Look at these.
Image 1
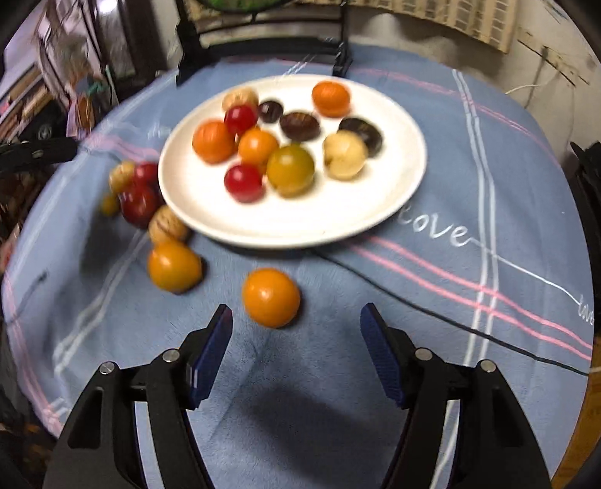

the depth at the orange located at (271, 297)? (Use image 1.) 13.3 cm
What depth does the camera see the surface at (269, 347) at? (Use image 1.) 14.4 cm
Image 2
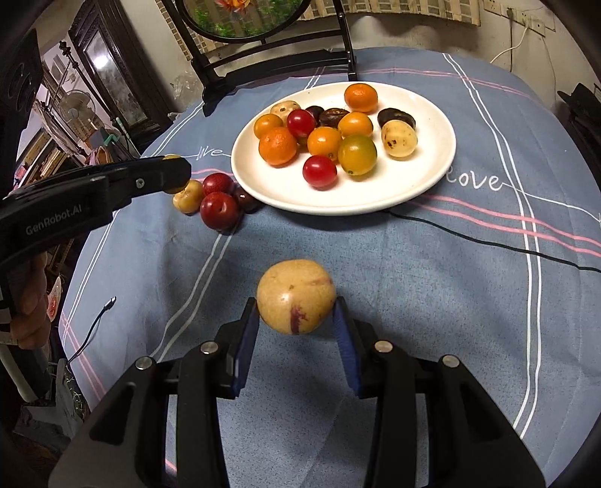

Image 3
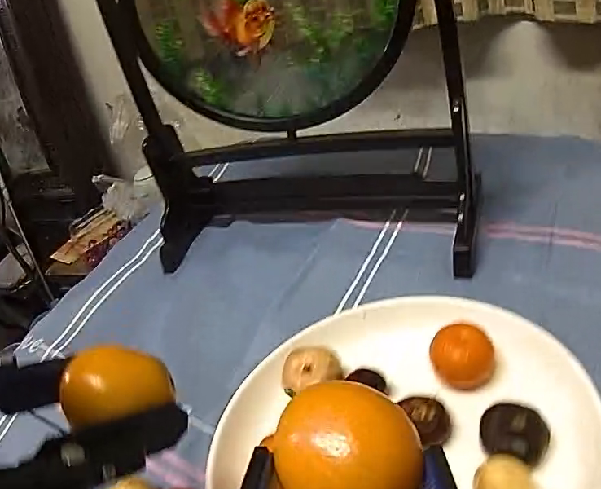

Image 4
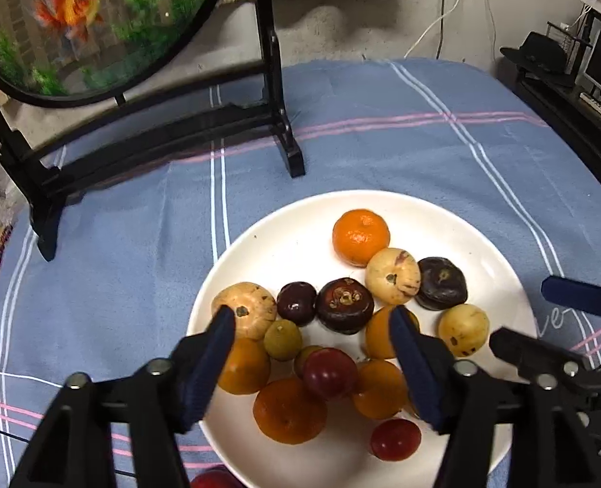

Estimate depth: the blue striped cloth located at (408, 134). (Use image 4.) 32.5 cm
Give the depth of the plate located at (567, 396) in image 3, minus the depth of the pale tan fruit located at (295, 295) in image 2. 17.5 cm
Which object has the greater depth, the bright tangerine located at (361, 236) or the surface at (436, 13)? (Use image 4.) the surface at (436, 13)
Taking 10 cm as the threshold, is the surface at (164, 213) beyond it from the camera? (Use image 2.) yes
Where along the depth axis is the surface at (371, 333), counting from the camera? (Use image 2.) 8.9 cm
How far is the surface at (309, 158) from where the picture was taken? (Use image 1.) 17.2 cm
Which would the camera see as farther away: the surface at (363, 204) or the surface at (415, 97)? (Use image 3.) the surface at (415, 97)
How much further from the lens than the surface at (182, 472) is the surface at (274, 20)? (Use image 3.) 9.9 cm
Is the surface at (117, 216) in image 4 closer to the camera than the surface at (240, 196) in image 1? no
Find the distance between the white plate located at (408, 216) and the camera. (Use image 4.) 24.3 cm
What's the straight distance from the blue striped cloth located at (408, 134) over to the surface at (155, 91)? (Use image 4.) 29.4 cm
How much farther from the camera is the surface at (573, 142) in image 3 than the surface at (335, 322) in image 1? 39.7 cm
